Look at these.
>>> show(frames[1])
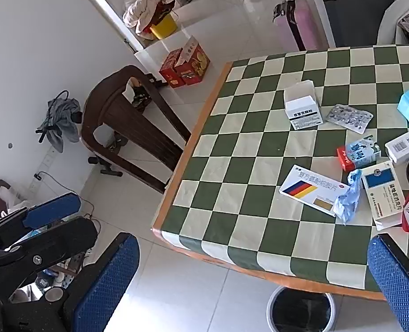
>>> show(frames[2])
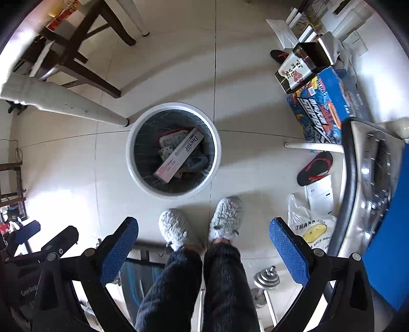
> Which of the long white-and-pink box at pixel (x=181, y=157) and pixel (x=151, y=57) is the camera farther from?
pixel (x=151, y=57)
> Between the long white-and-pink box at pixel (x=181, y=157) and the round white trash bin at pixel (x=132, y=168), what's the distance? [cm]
roughly 15.5 cm
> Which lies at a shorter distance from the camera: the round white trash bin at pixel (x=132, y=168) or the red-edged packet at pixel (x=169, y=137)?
the round white trash bin
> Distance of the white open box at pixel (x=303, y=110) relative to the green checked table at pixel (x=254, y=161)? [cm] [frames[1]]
roughly 18.0 cm
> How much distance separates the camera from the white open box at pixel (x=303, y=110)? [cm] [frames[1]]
roughly 64.7 cm
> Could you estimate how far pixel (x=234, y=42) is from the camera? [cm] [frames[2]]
roughly 59.2 cm
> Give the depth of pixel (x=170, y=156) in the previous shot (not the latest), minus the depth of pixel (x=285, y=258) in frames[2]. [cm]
128.4 cm
